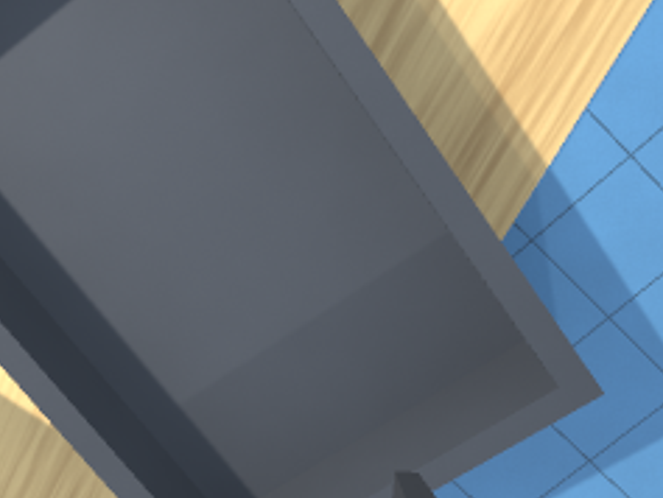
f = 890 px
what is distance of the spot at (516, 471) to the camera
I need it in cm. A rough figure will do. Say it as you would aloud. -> twenty-four centimetres
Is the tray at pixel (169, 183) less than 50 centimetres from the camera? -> yep
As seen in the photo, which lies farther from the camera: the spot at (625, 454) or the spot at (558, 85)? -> the spot at (625, 454)
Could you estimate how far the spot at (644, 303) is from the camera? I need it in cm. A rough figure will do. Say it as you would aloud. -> twenty-three centimetres
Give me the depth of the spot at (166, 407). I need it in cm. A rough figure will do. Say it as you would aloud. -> twenty-two centimetres
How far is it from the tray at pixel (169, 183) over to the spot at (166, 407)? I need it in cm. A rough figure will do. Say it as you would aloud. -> six centimetres
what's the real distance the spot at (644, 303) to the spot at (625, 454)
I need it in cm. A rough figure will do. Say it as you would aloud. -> four centimetres
